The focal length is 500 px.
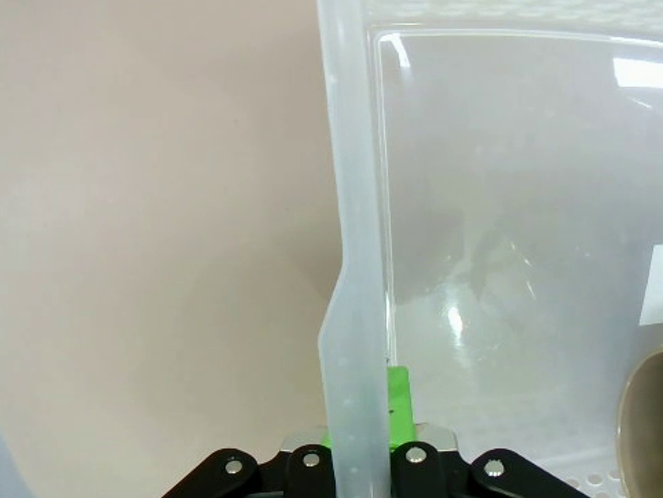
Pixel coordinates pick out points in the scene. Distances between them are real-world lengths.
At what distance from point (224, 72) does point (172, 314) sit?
0.151 m

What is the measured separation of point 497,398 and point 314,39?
0.205 m

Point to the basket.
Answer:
(354, 277)

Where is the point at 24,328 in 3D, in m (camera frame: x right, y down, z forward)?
(-0.261, 0.064, 0.363)

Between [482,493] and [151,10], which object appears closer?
[482,493]

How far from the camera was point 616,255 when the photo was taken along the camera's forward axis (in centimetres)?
20.6

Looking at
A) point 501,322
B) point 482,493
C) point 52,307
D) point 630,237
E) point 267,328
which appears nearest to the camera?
point 482,493

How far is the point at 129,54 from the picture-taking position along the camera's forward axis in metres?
0.261

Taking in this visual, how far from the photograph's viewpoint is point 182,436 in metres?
0.336

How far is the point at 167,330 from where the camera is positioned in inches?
12.17

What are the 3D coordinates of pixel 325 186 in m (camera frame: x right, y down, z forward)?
(-0.003, -0.031, 0.249)

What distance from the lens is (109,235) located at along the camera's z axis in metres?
0.302

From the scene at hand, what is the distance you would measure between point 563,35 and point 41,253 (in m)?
0.358

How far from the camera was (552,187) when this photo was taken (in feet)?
0.667

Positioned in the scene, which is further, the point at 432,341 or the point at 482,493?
the point at 432,341

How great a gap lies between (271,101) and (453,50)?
9.6 cm

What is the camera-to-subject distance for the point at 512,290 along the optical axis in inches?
8.79

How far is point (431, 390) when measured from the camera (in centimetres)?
24.9
